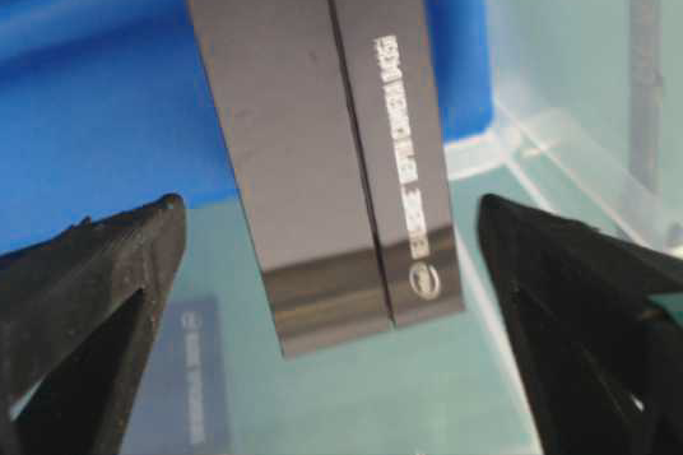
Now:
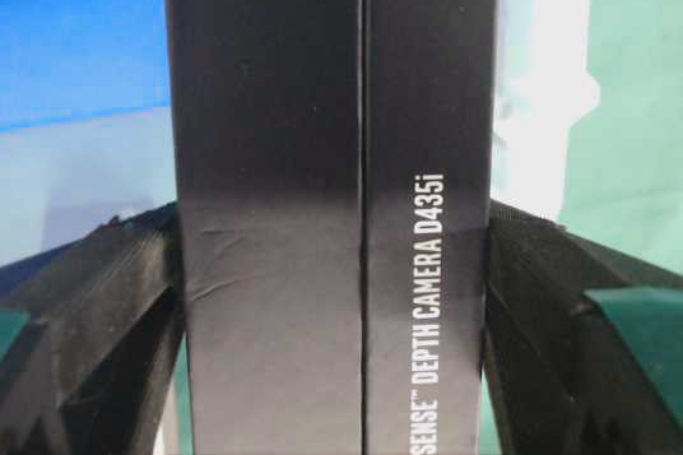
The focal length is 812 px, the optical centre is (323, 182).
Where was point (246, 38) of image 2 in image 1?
out of view
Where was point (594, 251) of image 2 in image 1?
on the gripper
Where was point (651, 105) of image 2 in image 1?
out of view
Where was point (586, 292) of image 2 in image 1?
on the gripper
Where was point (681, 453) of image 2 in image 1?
on the gripper
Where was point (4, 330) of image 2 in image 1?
on the gripper
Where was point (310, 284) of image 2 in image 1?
out of view
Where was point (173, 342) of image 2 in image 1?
on the gripper
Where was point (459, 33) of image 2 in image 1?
out of view
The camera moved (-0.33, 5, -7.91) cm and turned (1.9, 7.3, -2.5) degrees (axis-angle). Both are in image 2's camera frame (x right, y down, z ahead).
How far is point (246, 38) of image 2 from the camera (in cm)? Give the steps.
Same point in image 1: out of view, so can't triangulate
Estimated depth ~ 12.4 cm
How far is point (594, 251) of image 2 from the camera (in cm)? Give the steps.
Same point in image 1: it moves with the camera, so can't triangulate
Estimated depth ~ 12.1 cm
